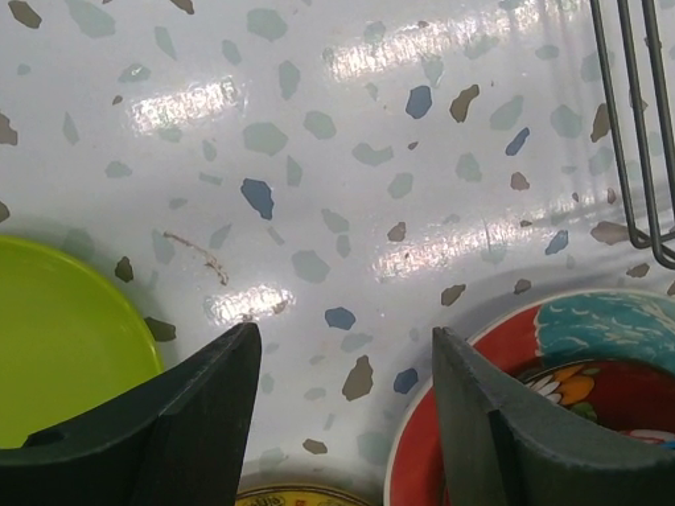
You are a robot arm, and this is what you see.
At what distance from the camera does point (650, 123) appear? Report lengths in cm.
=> 25.2cm
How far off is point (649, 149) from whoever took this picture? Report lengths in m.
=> 0.256m
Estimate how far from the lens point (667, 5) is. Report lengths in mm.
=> 239mm
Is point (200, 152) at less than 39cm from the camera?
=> Yes
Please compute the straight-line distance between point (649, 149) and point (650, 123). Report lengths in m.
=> 0.013m
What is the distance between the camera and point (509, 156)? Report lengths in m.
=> 0.252m
